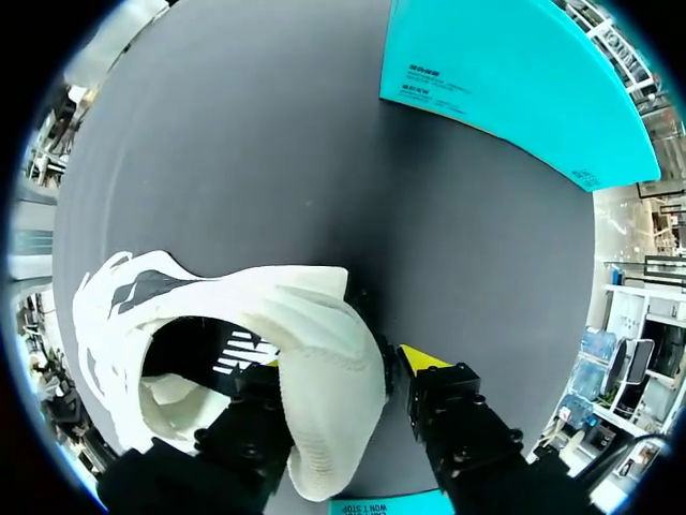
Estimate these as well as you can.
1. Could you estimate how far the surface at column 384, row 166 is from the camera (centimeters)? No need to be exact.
15
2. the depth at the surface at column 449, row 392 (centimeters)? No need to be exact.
7
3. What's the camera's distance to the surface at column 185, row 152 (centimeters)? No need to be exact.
14
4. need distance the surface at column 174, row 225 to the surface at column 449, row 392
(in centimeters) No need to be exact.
22
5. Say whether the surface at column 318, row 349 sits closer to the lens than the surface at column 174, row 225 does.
yep
